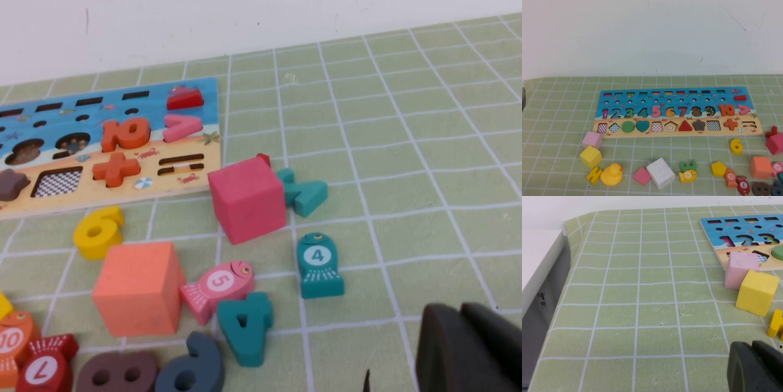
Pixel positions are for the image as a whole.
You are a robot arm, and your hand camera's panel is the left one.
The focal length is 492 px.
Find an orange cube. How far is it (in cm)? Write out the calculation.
Location: (138, 287)
Opposite edges: (136, 244), (141, 336)
Apparent span = √((141 − 136)² + (336 − 244)²) = 92 px
Actual span ≈ 5.0 cm
Depth = focal length × actual span / apparent span = 492 × 5.0 / 92 = 26.7 cm
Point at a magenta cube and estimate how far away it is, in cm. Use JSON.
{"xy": [247, 199], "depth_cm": 29.4}
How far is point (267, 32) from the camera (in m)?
0.530
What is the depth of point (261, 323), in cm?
25.0
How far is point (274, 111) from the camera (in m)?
0.431
